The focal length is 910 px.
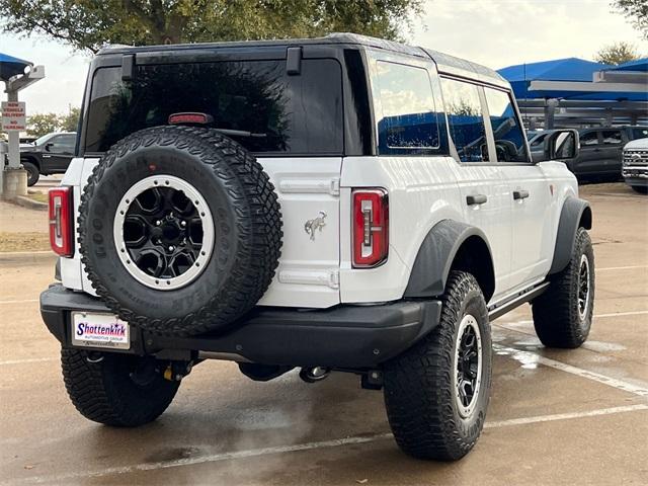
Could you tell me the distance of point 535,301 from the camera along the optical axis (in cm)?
652

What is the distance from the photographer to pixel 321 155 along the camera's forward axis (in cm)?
382

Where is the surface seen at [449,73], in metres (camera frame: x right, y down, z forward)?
(0.67, -0.91, 4.86)

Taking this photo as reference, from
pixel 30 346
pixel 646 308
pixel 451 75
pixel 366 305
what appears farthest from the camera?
pixel 646 308

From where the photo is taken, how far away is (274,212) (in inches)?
147

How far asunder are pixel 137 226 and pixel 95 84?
0.92 metres

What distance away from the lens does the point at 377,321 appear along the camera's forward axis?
3697mm

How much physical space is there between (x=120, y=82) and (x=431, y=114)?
151 centimetres

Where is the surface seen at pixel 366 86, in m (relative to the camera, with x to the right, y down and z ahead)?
(0.18, -0.67, 3.89)

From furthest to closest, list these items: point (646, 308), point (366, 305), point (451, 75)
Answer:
point (646, 308) → point (451, 75) → point (366, 305)

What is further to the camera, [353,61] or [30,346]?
[30,346]

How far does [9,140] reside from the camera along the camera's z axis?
69.4ft

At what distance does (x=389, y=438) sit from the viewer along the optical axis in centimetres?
457

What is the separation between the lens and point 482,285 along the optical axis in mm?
4812

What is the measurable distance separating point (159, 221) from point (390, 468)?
5.06 feet

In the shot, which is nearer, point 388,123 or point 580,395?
point 388,123

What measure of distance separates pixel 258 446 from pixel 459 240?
1.43 m

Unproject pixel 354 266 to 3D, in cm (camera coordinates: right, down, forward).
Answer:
(13, 10, 377)

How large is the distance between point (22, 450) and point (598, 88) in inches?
888

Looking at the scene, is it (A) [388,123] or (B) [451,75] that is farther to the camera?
(B) [451,75]

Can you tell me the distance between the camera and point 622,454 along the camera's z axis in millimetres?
4285

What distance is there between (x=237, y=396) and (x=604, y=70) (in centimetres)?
2031

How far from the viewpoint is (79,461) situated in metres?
4.30
